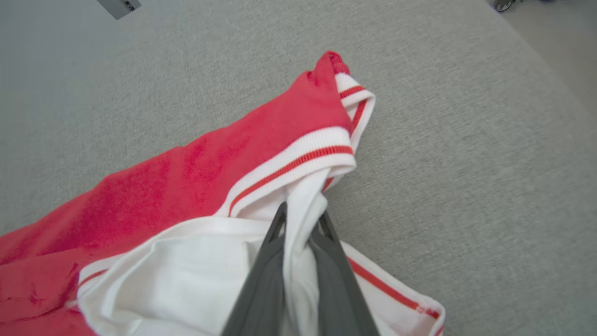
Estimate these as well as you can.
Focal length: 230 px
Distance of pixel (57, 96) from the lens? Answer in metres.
Somewhere near 0.226 metres.
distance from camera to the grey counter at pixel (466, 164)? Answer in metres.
I'd estimate 0.143 metres.
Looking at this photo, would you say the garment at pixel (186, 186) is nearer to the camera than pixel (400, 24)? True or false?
true
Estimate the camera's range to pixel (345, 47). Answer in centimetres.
Its depth is about 18.3 centimetres.
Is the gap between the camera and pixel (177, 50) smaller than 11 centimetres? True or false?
false
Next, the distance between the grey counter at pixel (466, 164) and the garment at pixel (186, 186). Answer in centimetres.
Around 18.3 centimetres, point to point.
